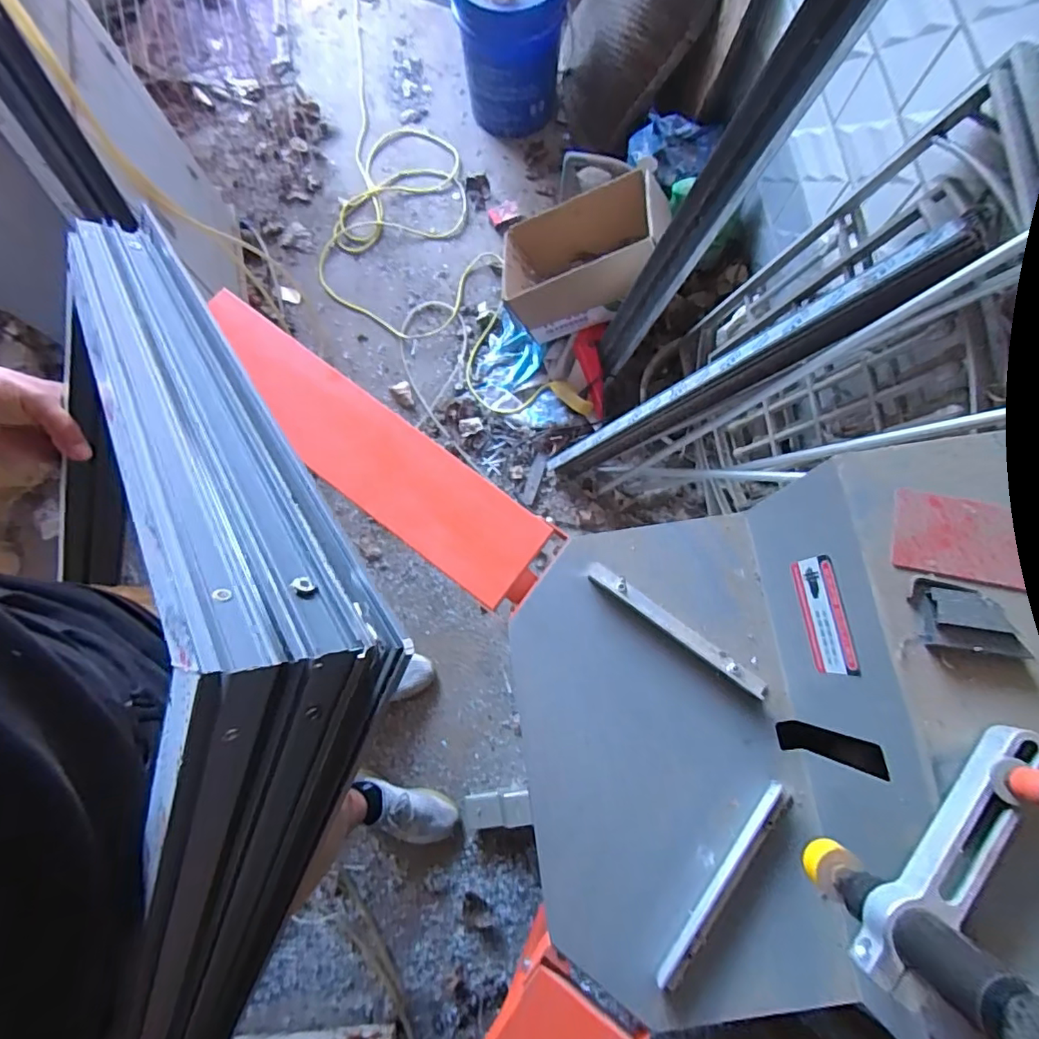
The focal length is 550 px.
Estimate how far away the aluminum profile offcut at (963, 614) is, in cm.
41.6
